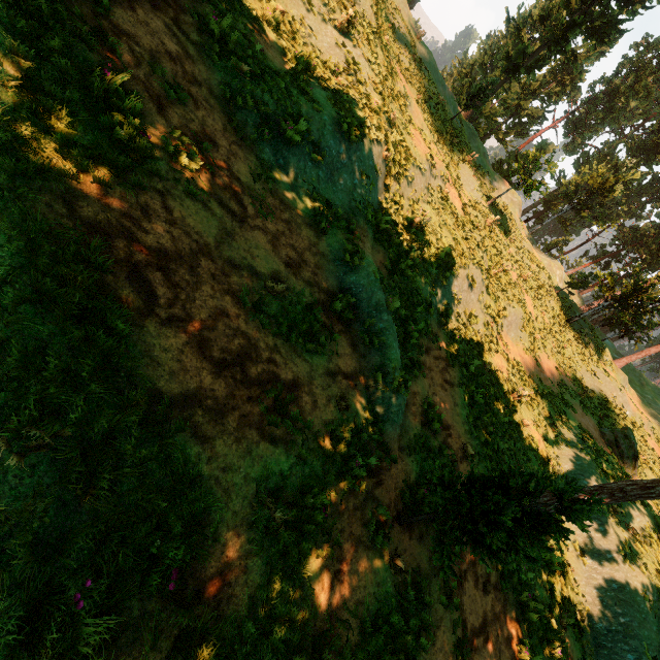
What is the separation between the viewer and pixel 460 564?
319 inches

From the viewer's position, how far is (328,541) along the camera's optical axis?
5461 millimetres

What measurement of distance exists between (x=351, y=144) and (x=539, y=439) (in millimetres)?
14288

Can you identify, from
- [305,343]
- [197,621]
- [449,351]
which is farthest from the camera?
[449,351]

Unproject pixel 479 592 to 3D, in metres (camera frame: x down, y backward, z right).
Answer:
(6.58, -8.27, 3.74)

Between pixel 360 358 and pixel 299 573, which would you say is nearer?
pixel 299 573

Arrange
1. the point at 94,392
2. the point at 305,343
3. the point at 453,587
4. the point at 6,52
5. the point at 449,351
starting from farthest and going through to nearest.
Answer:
the point at 449,351 > the point at 453,587 > the point at 305,343 > the point at 6,52 > the point at 94,392

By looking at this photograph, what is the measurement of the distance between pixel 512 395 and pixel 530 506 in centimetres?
1001

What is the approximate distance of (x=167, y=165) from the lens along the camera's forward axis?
540cm

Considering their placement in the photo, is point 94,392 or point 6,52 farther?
point 6,52

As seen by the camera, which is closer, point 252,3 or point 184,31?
point 184,31

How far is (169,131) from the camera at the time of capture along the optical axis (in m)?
5.68

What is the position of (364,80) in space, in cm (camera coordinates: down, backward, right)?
(-906, -1200, 126)

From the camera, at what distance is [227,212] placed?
20.2ft

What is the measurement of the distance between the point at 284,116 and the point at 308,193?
6.13 feet

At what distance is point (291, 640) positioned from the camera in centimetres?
430

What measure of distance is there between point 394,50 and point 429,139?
7397 mm

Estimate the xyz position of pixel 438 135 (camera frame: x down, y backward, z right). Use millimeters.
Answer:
(-12683, -21531, 7099)

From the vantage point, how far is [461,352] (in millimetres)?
13766

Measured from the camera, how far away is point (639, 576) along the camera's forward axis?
38.9 feet

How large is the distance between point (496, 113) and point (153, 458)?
54669mm

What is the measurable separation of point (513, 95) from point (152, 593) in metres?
57.2

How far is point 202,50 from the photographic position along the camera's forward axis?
7.37m
